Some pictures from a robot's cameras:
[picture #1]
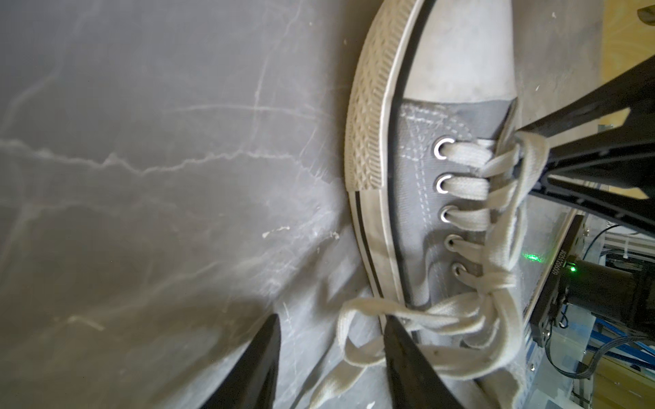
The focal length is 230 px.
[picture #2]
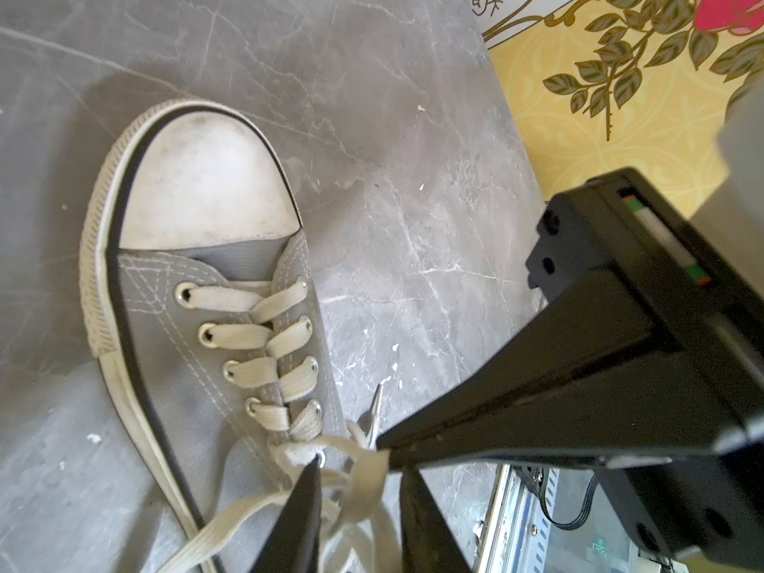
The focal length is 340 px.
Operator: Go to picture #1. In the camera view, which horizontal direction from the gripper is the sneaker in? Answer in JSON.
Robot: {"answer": "right"}
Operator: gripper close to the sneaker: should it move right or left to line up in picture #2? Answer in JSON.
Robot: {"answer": "left"}
